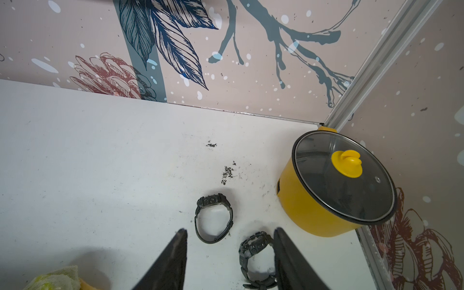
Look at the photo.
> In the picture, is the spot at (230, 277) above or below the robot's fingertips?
In the picture, the spot at (230, 277) is below the robot's fingertips.
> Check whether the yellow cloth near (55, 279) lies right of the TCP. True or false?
False.
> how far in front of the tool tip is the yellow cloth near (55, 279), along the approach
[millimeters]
I'd say 48 mm.
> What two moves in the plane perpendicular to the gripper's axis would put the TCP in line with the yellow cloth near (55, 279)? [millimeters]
The gripper should go 224 mm left and 148 mm down.
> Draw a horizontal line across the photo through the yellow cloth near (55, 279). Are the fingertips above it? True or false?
True.
